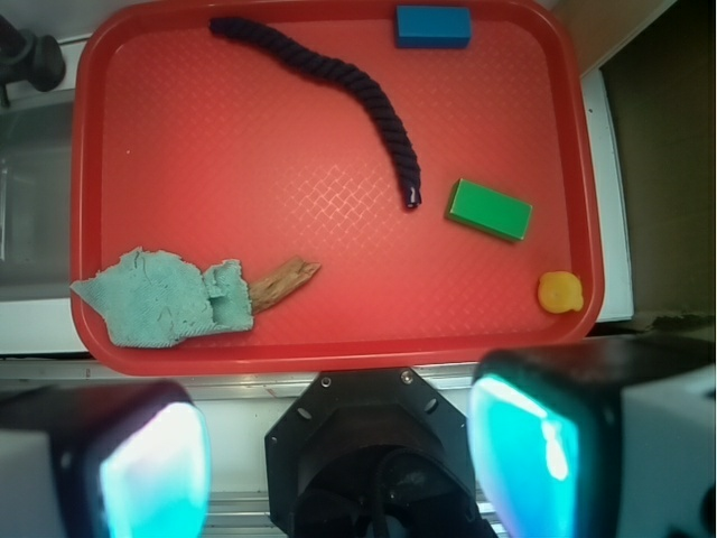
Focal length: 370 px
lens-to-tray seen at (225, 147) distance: 31 centimeters
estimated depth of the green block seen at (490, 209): 30 centimeters
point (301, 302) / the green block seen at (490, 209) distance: 17 centimeters
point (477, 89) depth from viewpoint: 32 centimeters
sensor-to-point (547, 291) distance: 30 centimeters
